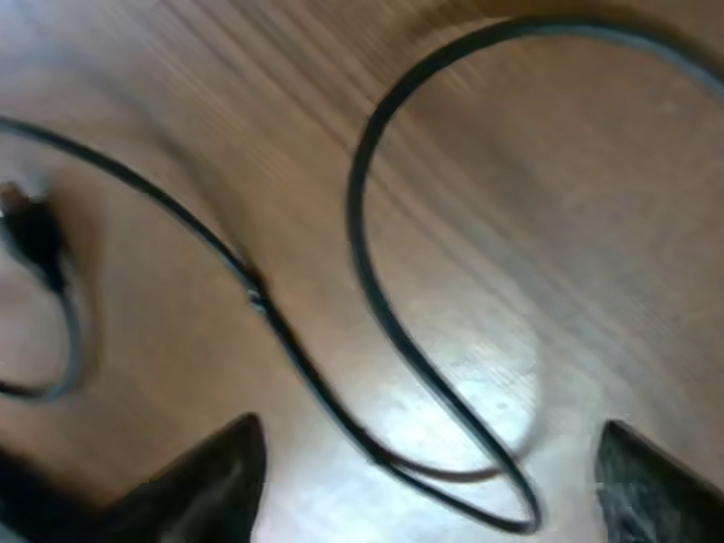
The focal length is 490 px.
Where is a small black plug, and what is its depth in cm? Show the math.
Location: (21, 216)
Edges: (3, 184), (64, 288)
Apparent size = sqrt((64 - 3)^2 + (288 - 184)^2) = 121 px
Real size ≈ 5.3 cm
Distance from the camera = focal length * real size / apparent size = 490 * 5.3 / 121 = 21.5 cm
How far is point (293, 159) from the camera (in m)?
0.189
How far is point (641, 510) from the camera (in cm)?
7.7
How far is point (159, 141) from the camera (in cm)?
19.9
